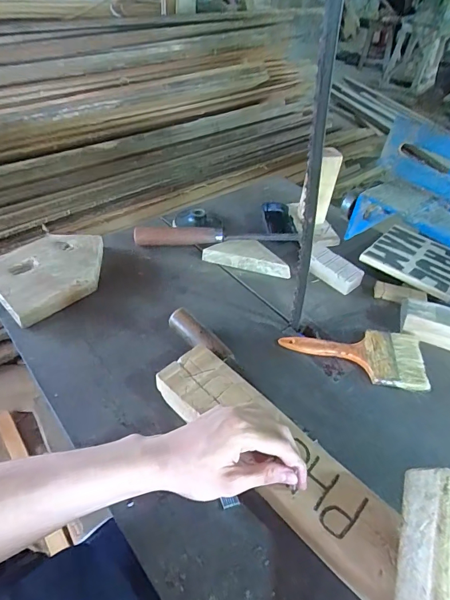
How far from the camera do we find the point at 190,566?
0.354 metres

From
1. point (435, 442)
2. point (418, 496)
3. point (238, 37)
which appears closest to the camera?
point (418, 496)

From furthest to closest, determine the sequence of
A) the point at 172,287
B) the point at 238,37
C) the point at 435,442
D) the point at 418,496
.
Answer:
the point at 238,37
the point at 172,287
the point at 435,442
the point at 418,496

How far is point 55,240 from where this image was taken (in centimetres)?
63.7

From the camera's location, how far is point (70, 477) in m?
0.333

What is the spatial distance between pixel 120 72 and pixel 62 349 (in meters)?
1.308

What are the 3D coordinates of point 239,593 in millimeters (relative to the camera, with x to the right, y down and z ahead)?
(12, 254, 342)

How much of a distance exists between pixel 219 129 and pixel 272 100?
0.943 ft

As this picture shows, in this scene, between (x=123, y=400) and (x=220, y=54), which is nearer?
(x=123, y=400)

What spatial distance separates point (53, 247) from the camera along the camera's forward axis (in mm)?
627

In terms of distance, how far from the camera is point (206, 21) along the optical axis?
150.9cm

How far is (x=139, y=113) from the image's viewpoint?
1495 mm

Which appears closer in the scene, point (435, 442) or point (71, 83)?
point (435, 442)

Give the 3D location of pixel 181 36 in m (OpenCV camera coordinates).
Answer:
(-0.160, -0.979, 1.469)

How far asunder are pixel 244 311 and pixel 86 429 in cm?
26.6

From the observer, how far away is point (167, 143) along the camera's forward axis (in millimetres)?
1570

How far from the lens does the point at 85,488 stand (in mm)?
333

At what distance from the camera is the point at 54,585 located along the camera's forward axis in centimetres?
32.8

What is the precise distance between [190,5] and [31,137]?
1.252 meters

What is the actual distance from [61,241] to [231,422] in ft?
1.439

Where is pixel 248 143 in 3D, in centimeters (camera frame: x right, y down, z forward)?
(10.6, -69.5, 175.8)

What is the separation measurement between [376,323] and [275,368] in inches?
7.36

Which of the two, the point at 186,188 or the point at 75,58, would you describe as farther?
the point at 186,188
